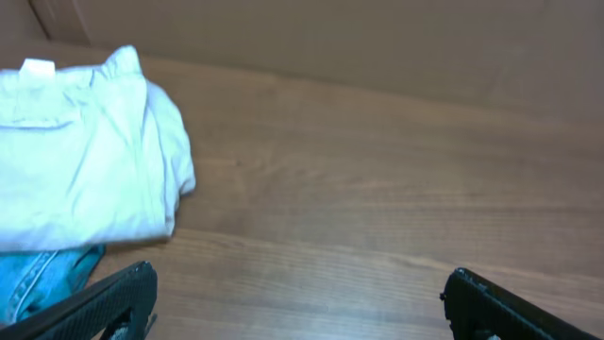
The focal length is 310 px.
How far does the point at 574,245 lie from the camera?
16.66 inches

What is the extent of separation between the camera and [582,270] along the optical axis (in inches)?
15.64

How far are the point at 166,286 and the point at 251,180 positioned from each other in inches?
6.61

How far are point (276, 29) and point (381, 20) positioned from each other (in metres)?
0.189

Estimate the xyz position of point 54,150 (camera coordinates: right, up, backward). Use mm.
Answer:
(-264, 22, -322)

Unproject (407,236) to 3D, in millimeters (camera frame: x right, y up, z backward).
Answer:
(135, -85, -397)

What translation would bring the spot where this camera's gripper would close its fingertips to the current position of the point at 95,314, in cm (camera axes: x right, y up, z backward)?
(-4.6, 0.1, 2.7)

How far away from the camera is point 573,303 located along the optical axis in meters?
0.363

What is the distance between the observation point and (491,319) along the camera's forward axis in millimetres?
74

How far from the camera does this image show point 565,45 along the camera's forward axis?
1.769 feet

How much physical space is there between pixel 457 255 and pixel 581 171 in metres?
0.348

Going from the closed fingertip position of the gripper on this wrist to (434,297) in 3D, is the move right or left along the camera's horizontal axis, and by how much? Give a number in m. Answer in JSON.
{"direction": "right", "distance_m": 0.151}

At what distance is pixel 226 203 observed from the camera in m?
0.395

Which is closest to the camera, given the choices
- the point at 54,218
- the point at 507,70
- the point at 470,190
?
the point at 54,218

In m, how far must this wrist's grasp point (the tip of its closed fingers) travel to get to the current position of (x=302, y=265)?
0.267

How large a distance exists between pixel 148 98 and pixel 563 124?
2.596 ft

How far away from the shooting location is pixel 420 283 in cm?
35.6

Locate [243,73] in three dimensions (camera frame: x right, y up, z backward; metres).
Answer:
(-0.117, 0.194, -0.608)

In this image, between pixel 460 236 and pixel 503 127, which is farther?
pixel 503 127

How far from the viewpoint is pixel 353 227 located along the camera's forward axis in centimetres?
39.6

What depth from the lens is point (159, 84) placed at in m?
0.548

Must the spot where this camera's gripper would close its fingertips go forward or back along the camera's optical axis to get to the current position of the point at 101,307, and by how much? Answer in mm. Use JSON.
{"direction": "back", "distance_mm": 25}

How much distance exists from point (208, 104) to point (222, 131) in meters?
0.076

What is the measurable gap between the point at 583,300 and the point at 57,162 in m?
0.619

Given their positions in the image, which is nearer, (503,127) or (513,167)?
(513,167)

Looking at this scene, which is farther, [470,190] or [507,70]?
[507,70]

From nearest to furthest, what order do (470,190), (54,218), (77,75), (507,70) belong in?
(54,218), (77,75), (470,190), (507,70)
